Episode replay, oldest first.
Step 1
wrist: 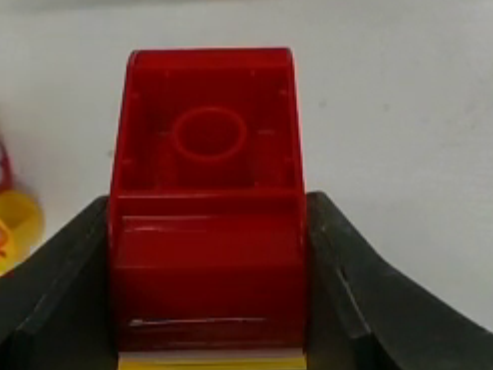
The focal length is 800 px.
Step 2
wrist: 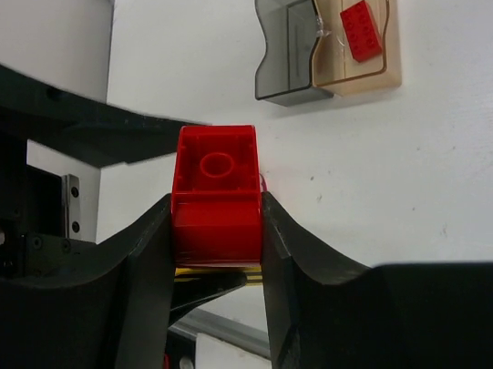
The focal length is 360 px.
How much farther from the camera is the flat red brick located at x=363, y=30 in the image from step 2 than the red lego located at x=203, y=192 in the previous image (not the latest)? 280 mm
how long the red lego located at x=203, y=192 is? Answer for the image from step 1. 54 mm
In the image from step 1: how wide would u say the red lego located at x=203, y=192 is 31 mm
